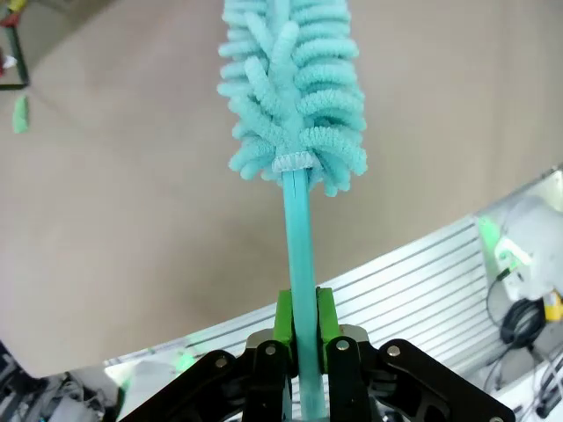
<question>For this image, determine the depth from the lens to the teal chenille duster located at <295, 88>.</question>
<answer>about 11 centimetres</answer>
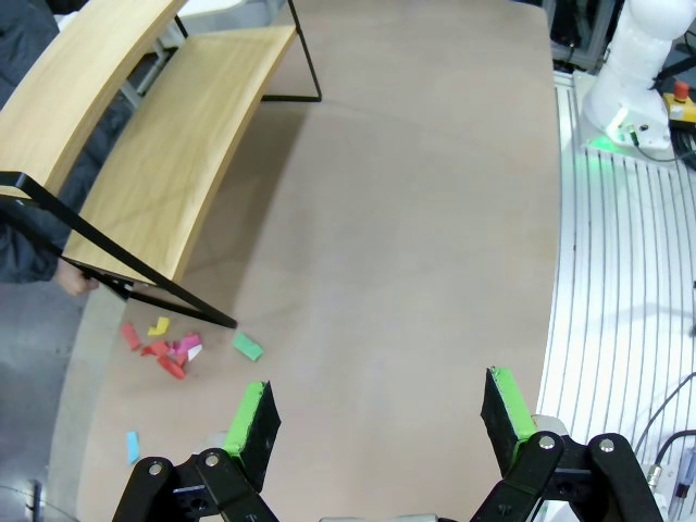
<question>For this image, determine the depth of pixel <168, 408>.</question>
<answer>about 48 centimetres</answer>
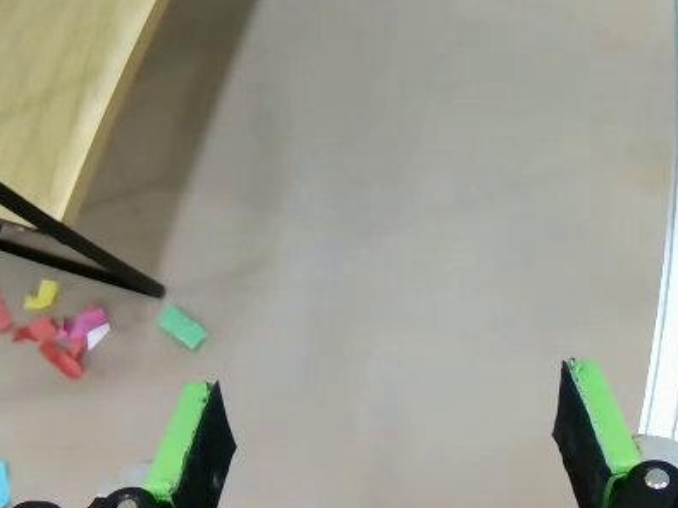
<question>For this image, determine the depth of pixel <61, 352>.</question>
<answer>about 51 centimetres</answer>
